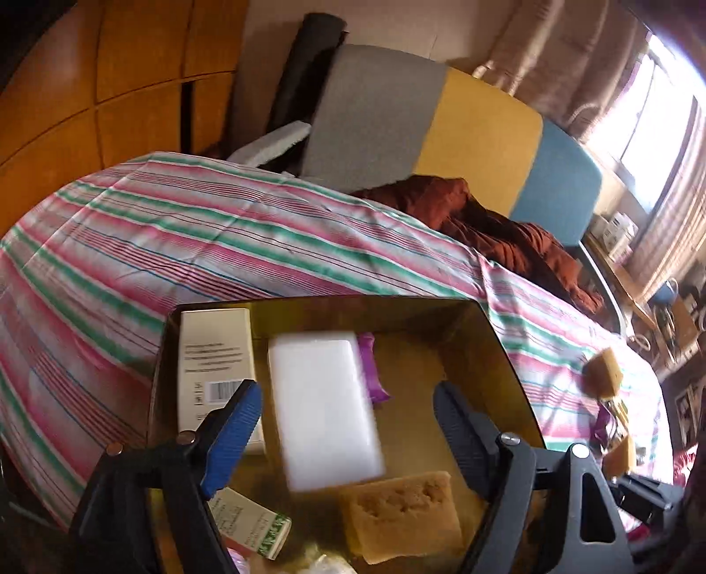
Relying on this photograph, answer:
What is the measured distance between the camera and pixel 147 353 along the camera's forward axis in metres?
0.19

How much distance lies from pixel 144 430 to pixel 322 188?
41.8cm

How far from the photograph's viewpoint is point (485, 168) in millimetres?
731

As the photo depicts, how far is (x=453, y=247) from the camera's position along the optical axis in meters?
0.40

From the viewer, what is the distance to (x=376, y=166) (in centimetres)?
81.6

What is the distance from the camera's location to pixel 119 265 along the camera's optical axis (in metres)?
0.24

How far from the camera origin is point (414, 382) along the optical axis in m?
0.24

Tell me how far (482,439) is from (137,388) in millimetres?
243

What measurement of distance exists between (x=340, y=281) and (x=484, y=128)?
0.80 m

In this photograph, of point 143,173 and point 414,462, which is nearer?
point 414,462

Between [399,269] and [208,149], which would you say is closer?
[399,269]

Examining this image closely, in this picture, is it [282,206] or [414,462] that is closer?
[414,462]

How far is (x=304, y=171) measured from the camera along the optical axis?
869 millimetres

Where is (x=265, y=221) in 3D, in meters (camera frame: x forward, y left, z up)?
(0.337, 0.109, 0.115)

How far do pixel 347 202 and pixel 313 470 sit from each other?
379mm

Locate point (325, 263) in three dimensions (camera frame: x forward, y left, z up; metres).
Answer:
(0.309, 0.025, 0.051)

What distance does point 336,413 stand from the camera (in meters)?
0.17
